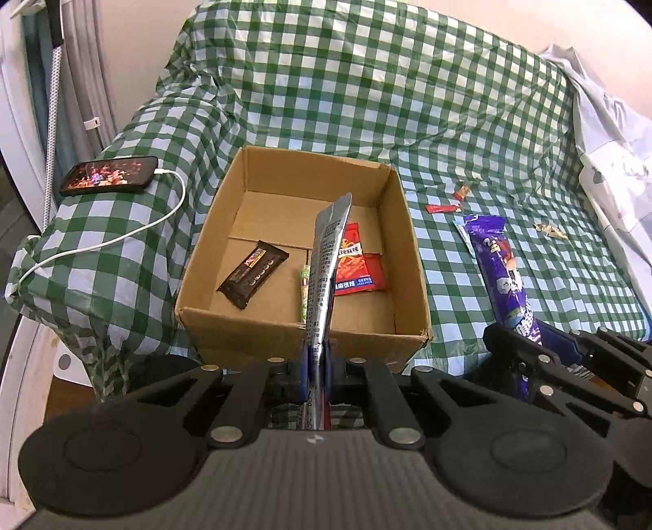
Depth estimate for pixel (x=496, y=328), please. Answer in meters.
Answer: Approximately 0.157 meters.
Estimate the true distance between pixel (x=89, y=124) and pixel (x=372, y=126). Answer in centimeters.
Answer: Around 78.9 centimeters, point to point.
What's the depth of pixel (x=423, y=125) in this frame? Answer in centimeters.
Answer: 71.7 centimeters, roughly.
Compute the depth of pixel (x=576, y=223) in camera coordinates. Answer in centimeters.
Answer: 71.1 centimeters from the camera.
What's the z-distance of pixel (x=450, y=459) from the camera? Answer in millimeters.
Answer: I'd estimate 48 millimeters.
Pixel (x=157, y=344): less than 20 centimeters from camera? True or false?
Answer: false
